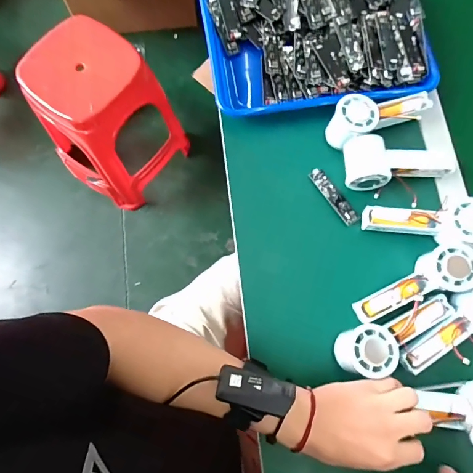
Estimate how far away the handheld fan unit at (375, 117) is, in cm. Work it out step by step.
Endpoints: (325, 133), (427, 93)
Physical span ≈ 15.6 cm
Apparent span = √((427 − 325)² + (133 − 93)²) = 110 px
Focal length ≈ 360 px
Depth = focal length × physical span ÷ apparent span = 360 × 15.6 ÷ 110 = 51.1 cm
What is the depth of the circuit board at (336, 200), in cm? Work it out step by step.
Endpoints: (312, 170), (354, 223)
Physical span ≈ 9.6 cm
Apparent span = √((354 − 312)² + (223 − 170)²) = 68 px
Depth = focal length × physical span ÷ apparent span = 360 × 9.6 ÷ 68 = 50.8 cm
